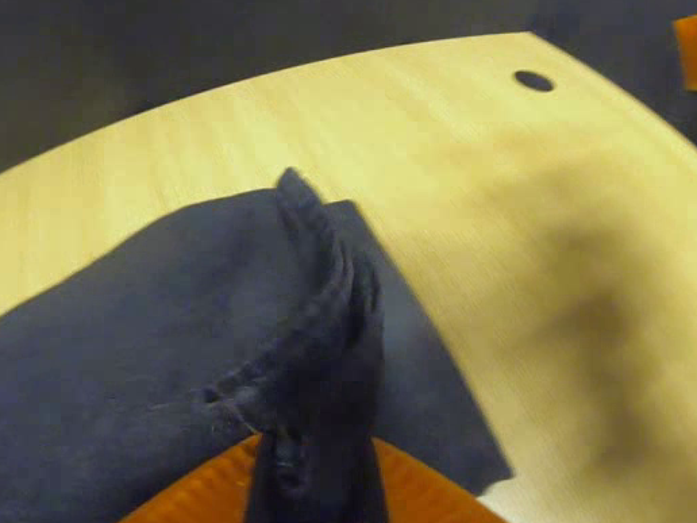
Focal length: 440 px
Operator: Can you tell how far the spot at 616,454 is from the camera in m? Leave out the unit.
Robot: 0.209
Operator: Camera-to-spot at 655,85 range in m? Leave out the unit.
Robot: 0.432
Operator: What is the direct line distance between the spot at 530,273 and the spot at 616,454 in m? Leave out the unit.
Robot: 0.156
Operator: Is the spot at 235,506 more remote from the camera than the spot at 399,6?
Robot: no
